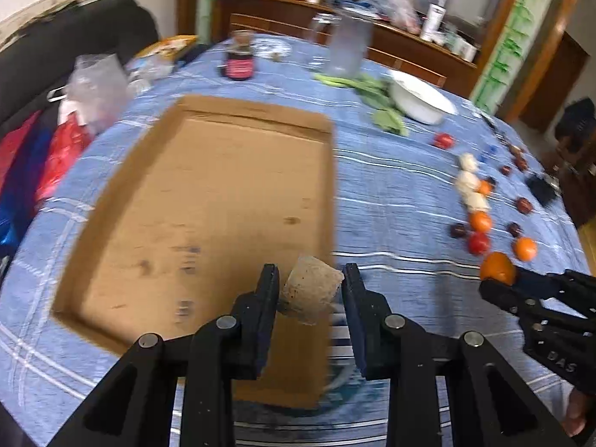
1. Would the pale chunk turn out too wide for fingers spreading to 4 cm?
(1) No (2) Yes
1
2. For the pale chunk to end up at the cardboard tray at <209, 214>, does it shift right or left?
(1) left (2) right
1
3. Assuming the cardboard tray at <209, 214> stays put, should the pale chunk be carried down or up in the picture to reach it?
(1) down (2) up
2
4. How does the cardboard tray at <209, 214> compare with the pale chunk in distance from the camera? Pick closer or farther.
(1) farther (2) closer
1
